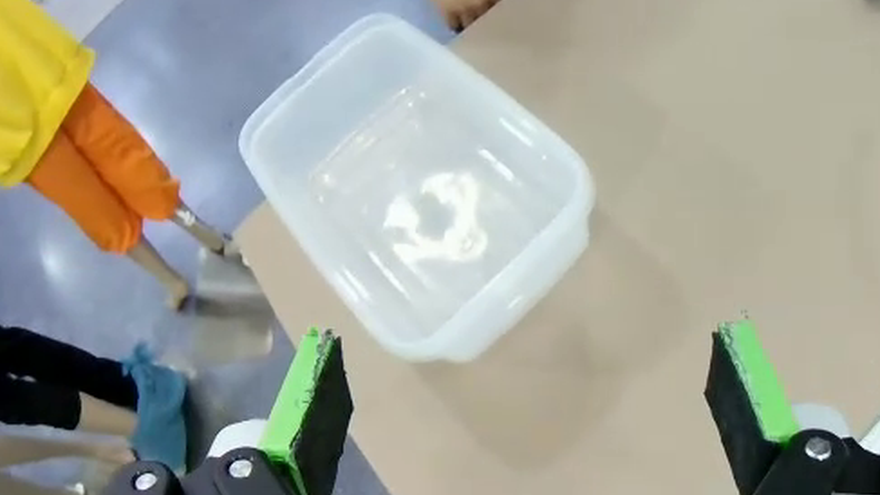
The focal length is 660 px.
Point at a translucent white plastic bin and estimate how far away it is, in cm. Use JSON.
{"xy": [429, 196], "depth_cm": 65.4}
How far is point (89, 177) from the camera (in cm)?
134.1
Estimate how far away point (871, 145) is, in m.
0.562
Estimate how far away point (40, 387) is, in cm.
117.9
